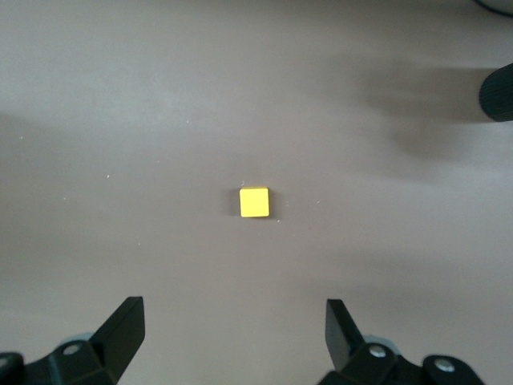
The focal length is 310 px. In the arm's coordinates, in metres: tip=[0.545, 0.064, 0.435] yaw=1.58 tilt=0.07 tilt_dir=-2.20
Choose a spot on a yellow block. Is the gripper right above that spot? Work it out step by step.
Yellow block: pixel (253, 196)
Where the gripper would land: (263, 210)
Offset right in the image ≈ -0.017 m
Offset up in the image ≈ 0.025 m
Image right, in the arm's axes = (cos(yaw), sin(yaw)) = (cos(1.58), sin(1.58)) = (-0.009, 1.000)
Image up, in the arm's axes = (-sin(yaw), cos(yaw)) = (-1.000, -0.009)
Move = offset right × image right + offset up × image up = -0.017 × (-0.009, 1.000) + 0.025 × (-1.000, -0.009) = (-0.025, -0.017) m
Target = tip + move = (0.545, 0.064) + (-0.025, -0.017) = (0.520, 0.047) m
Distance to move = √((-0.025)² + (-0.017)²) = 0.030 m
Lined up (within 0.02 m)? 0.030 ≥ 0.02, so no
